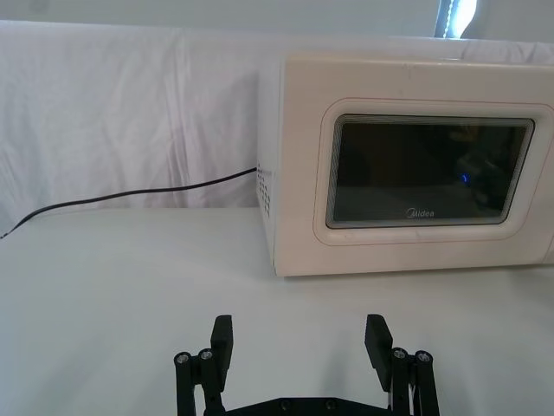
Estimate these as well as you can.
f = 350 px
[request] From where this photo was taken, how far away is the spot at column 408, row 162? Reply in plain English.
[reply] 36.5 cm, roughly.
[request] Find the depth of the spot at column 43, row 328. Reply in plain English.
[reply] 33.7 cm from the camera.
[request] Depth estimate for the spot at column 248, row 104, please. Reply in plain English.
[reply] It's roughly 62.8 cm from the lens.
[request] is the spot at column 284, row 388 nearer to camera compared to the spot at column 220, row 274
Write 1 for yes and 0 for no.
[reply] 1
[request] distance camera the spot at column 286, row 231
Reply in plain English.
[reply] Estimated at 37.0 cm.
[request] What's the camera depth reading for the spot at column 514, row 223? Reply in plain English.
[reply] 41.2 cm from the camera.
